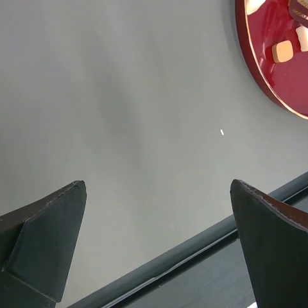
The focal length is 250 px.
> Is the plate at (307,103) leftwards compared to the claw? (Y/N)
N.
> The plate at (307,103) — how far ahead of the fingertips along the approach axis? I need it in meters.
0.223
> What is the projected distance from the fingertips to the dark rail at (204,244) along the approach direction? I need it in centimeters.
5.0
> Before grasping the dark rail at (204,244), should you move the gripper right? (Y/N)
Y.
